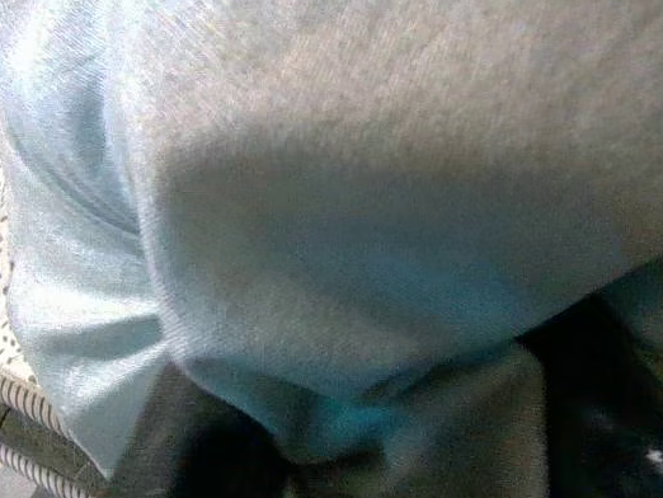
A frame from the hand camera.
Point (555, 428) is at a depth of 2.6in.
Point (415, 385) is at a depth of 2.5in.
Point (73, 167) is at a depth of 3.4in.
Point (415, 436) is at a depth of 2.5in.
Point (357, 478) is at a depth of 2.7in.
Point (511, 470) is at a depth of 2.6in.
